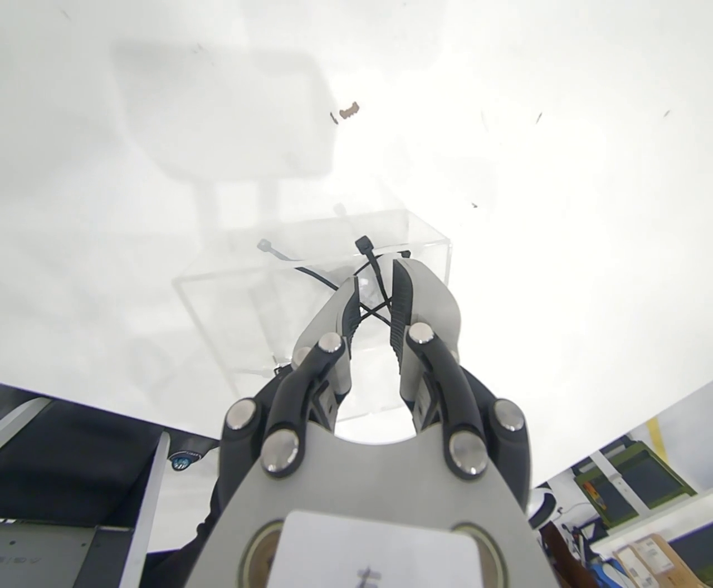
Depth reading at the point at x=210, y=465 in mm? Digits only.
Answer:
1194
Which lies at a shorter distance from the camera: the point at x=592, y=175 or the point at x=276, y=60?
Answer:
point at x=276, y=60
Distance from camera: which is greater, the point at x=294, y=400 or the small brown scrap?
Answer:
small brown scrap
